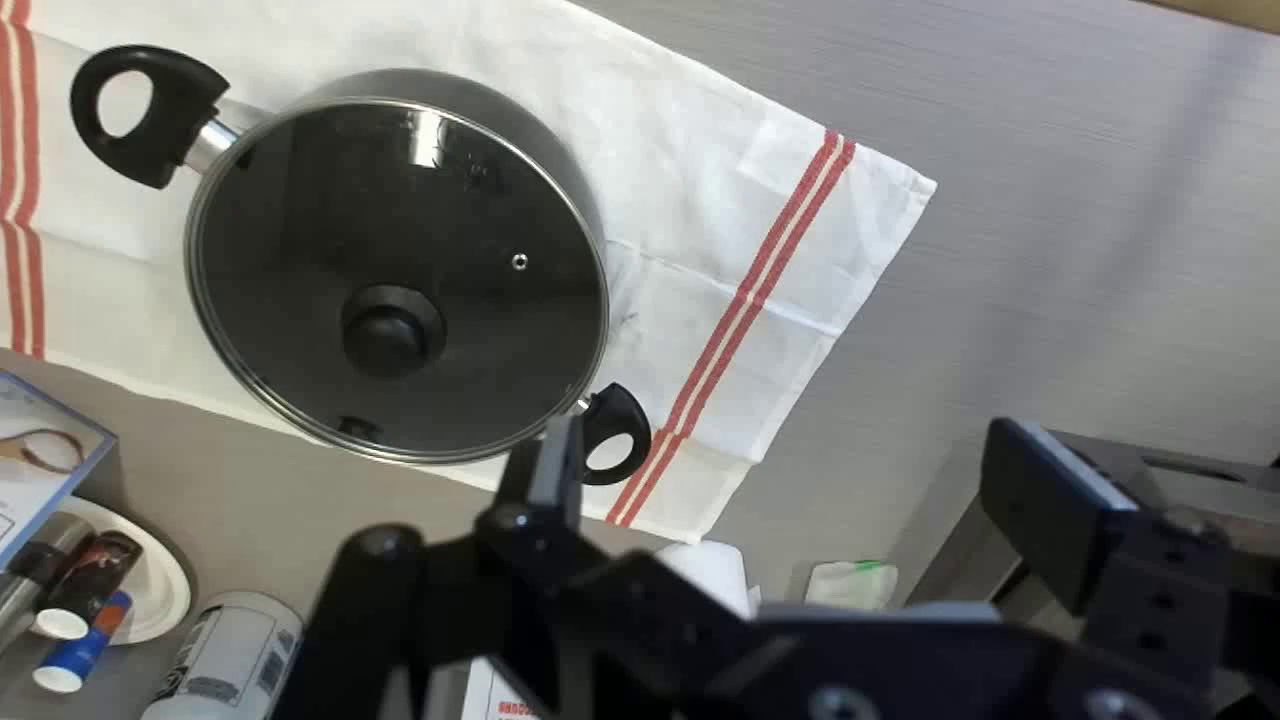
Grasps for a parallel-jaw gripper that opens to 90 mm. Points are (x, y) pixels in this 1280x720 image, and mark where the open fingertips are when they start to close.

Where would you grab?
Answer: [[344, 271], [450, 368]]

